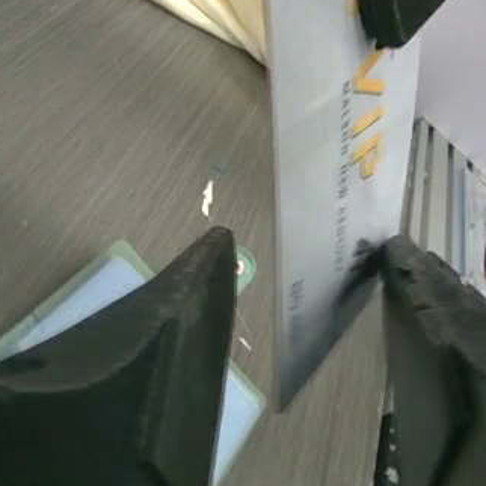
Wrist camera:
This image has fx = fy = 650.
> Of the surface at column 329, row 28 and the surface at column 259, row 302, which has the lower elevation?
the surface at column 259, row 302
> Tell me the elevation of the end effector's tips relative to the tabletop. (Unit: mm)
156 mm
